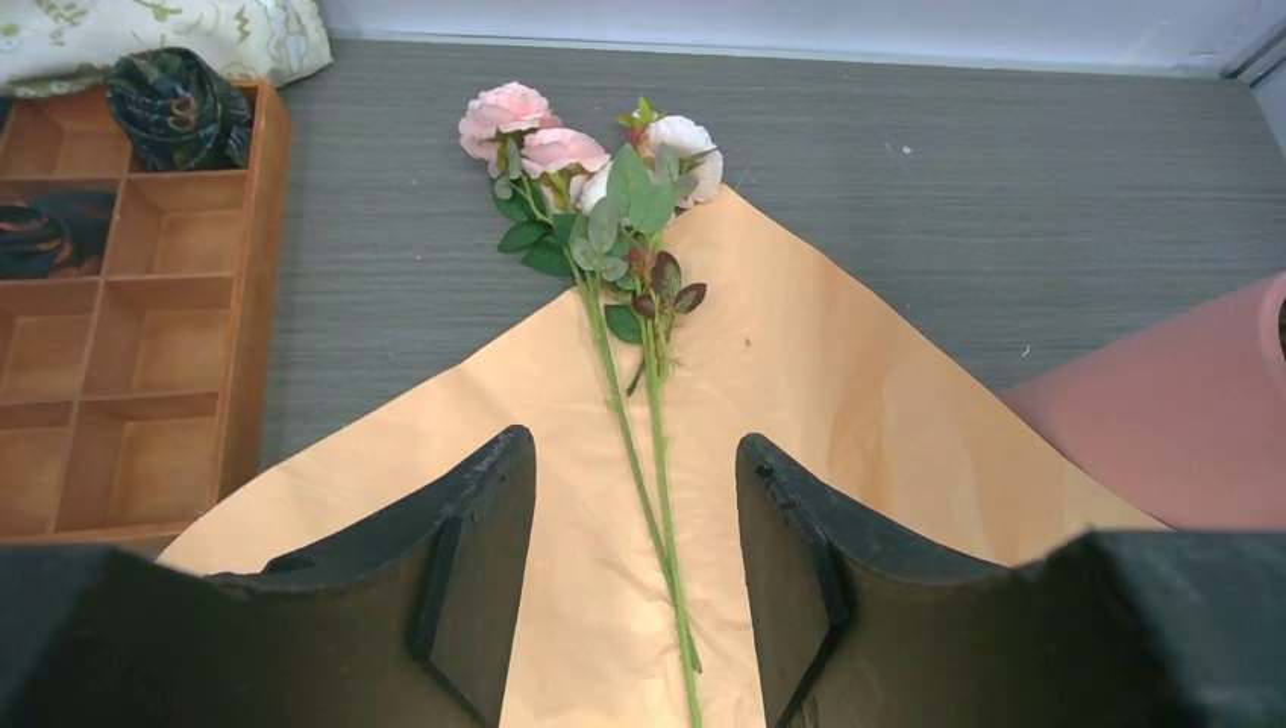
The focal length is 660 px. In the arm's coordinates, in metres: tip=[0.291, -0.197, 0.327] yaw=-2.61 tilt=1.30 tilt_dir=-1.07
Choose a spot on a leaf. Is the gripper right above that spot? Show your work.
Leaf: at (622, 322)
Going straight down, the gripper lands at: (577, 590)
Error right in the image ≈ 0.025 m
Error up in the image ≈ 0.188 m
Image right, in the arm's axes = (cos(yaw), sin(yaw)) = (cos(-2.61), sin(-2.61)) = (-0.862, -0.507)
Image up, in the arm's axes = (-sin(yaw), cos(yaw)) = (0.507, -0.862)
Move = error right × image right + error up × image up = 0.025 × (-0.862, -0.507) + 0.188 × (0.507, -0.862) = (0.074, -0.175) m
Goal = tip + move = (0.291, -0.197) + (0.074, -0.175) = (0.365, -0.372) m
Length of the move = √(0.074² + (-0.175)²) = 0.190 m
Lined up (within 0.02 m)? 0.190 ≥ 0.02, so no
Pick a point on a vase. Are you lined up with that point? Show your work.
Vase: at (1159, 410)
Going straight down, the gripper lands at: (577, 590)
Error right in the image ≈ 0.218 m
Error up in the image ≈ 0.046 m
Image right, in the arm's axes = (cos(yaw), sin(yaw)) = (cos(-2.61), sin(-2.61)) = (-0.862, -0.507)
Image up, in the arm's axes = (-sin(yaw), cos(yaw)) = (0.507, -0.862)
Move = error right × image right + error up × image up = 0.218 × (-0.862, -0.507) + 0.046 × (0.507, -0.862) = (-0.165, -0.150) m
Goal = tip + move = (0.291, -0.197) + (-0.165, -0.150) = (0.126, -0.347) m
Length of the move = √((-0.165)² + (-0.150)²) = 0.223 m
Lined up (within 0.02 m)? 0.223 ≥ 0.02, so no
